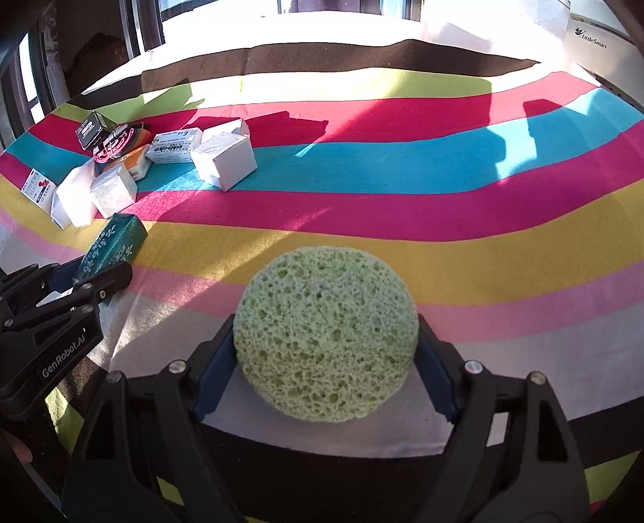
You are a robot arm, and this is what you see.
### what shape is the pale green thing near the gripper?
It's round, like a thick disc.

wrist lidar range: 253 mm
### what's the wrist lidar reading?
253 mm

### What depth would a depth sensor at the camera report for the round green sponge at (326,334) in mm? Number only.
95

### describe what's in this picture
A black gripper is around a round, porous green item over a colourful striped cloth, with a group of small boxes at the left and another gripper or arm at the left edge.

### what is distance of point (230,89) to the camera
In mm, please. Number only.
241

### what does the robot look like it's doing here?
It looks like the gripper is picking up or placing a porous green sponge-like item on a striped cloth.

